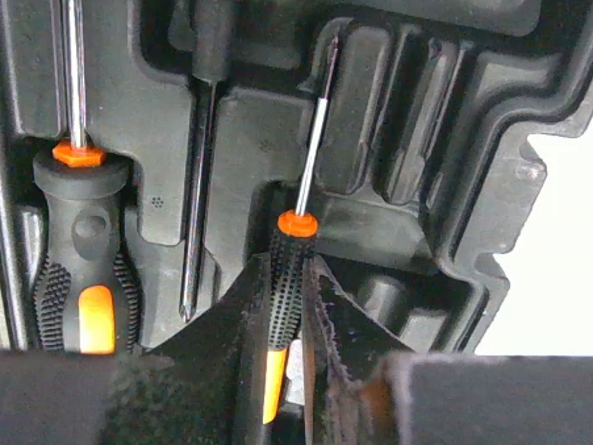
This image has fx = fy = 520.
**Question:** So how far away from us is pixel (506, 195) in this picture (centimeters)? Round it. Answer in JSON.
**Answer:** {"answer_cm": 12}

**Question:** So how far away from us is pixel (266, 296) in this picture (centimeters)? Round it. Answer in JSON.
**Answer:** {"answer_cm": 13}

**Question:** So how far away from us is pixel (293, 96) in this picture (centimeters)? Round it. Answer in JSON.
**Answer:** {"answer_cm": 12}

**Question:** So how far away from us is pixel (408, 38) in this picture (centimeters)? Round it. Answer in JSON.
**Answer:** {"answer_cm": 12}

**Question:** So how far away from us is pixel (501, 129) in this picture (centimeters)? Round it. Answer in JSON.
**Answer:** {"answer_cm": 12}

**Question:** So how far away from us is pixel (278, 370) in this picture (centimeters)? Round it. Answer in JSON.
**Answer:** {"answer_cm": 17}

